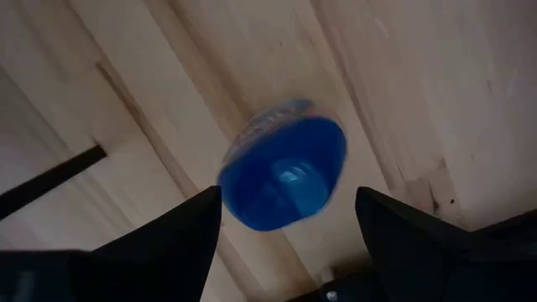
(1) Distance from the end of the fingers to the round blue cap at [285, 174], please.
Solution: 1.1 centimeters.
